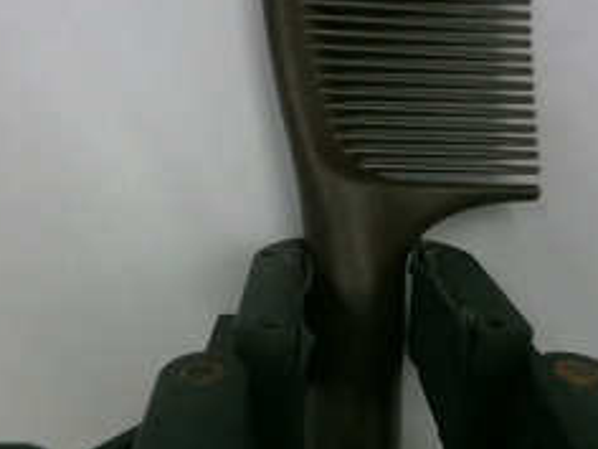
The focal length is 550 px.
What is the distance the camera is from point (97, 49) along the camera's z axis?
0.106m

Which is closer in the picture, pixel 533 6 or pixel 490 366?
pixel 490 366

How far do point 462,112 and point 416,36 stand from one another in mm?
14

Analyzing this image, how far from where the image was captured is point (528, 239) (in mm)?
111

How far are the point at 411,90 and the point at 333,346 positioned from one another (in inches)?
1.69

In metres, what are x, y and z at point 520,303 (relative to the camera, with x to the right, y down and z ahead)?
(0.046, 0.016, 0.112)

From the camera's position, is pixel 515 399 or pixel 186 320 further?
pixel 186 320

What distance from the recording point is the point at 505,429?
0.232 feet

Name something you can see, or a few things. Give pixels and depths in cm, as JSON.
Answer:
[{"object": "comb", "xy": [419, 74], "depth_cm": 8.9}]

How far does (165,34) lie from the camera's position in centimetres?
10.7

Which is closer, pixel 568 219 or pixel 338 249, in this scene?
pixel 338 249

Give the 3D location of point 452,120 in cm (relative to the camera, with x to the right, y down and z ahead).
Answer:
(2.5, -1.7, 9.0)

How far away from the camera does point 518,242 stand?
111 mm

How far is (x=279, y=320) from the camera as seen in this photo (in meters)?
0.070

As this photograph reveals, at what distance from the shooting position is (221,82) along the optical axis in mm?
107

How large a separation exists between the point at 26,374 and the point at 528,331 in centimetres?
9.2

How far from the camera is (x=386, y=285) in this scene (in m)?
0.088

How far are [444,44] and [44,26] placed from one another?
7.3 centimetres
